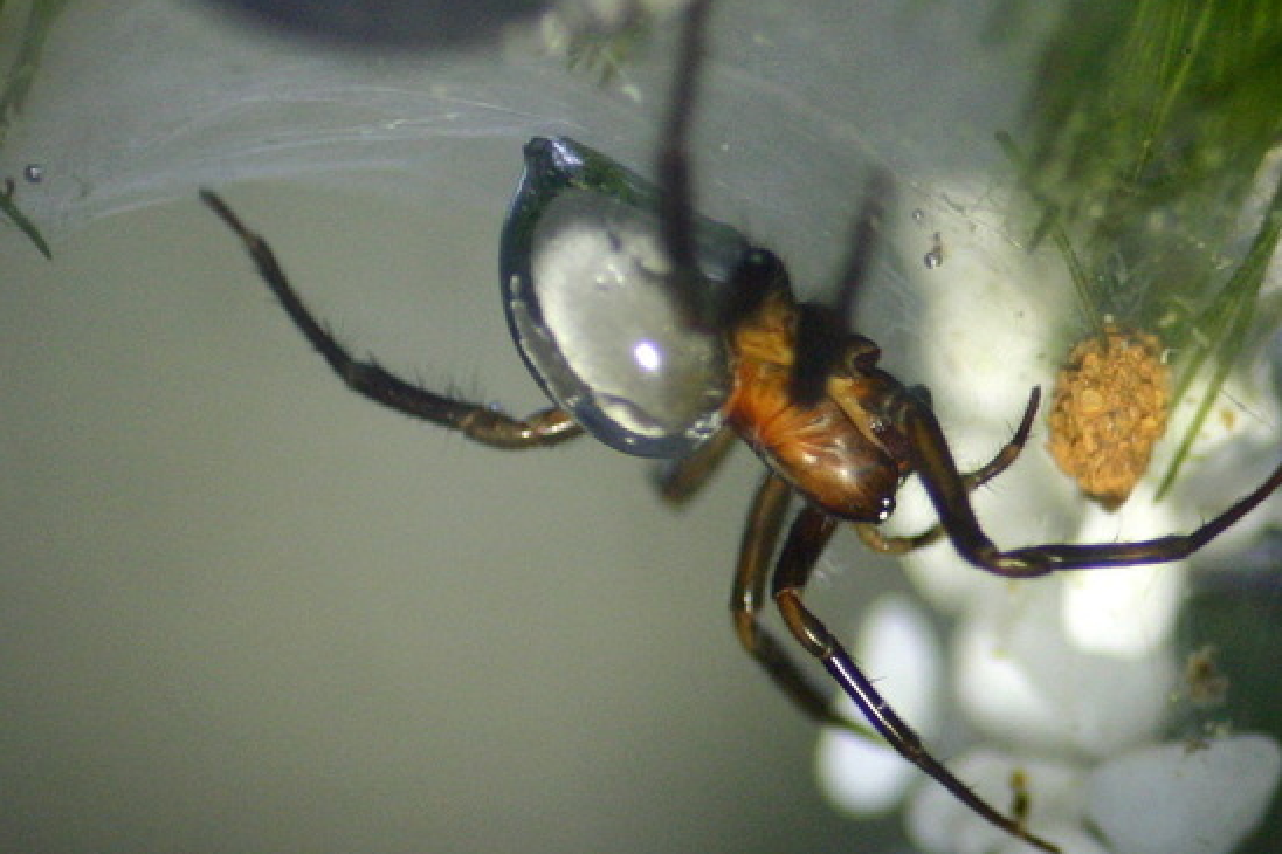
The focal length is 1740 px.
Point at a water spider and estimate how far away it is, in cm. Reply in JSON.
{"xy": [726, 377], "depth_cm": 4.5}
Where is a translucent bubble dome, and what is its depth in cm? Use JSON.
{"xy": [611, 302], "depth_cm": 4.1}
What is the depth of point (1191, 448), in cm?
4.7
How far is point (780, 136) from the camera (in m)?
0.046
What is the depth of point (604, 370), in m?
0.041
